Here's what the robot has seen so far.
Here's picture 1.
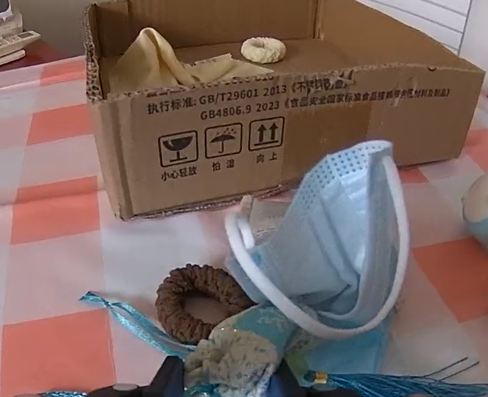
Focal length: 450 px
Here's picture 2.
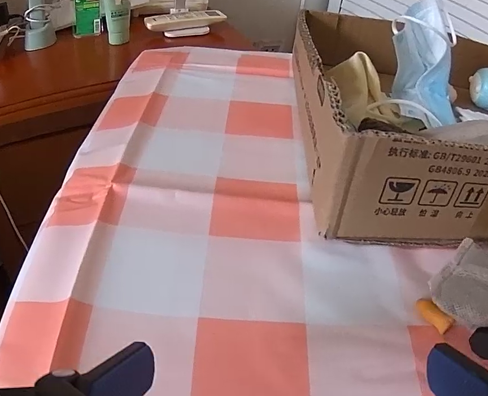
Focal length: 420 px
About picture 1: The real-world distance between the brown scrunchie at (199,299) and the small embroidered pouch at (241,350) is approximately 3 inches.
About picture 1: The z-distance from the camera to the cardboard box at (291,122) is 10 inches.
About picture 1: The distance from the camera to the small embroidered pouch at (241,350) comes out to 5 inches.
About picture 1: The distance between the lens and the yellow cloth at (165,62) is 13 inches.
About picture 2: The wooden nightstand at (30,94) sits 20 inches from the camera.
